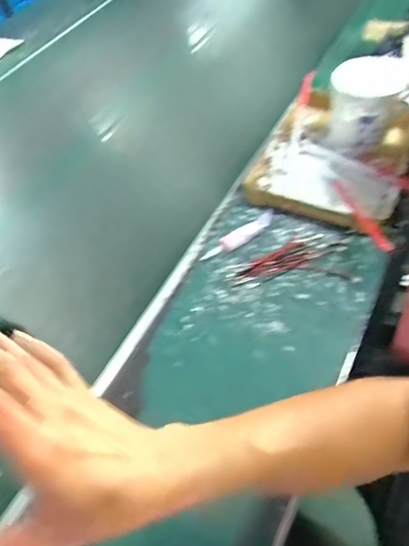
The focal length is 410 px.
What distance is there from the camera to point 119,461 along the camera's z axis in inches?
9.34

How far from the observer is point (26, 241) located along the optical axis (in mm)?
1883

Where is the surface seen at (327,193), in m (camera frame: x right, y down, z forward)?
(0.212, -0.137, 0.709)

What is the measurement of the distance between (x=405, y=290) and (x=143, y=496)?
3.947 feet

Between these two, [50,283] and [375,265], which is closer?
[375,265]

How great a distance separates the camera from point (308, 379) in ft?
1.79

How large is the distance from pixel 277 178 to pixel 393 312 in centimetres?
79.8

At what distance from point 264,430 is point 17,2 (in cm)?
283.2

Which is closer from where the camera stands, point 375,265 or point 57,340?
point 375,265

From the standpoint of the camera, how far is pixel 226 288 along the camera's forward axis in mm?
615

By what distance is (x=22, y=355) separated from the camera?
255mm

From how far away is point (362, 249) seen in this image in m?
0.62

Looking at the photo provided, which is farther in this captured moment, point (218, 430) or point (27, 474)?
point (218, 430)

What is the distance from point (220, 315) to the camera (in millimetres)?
593

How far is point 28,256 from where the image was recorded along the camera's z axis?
6.343 feet

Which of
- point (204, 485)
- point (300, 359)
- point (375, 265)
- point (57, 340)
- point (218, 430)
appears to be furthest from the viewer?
point (57, 340)

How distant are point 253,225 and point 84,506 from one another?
51.7 centimetres

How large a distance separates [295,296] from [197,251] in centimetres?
17.9

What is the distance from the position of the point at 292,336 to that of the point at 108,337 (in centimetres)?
204.3

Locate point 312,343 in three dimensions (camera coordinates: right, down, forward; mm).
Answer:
(144, 93, 547)

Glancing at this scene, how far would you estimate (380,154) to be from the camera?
2.345 feet

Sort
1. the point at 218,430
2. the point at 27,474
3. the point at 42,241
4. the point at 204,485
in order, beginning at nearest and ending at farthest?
the point at 27,474
the point at 204,485
the point at 218,430
the point at 42,241

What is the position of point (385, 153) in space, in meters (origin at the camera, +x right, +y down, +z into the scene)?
(0.316, -0.208, 0.717)
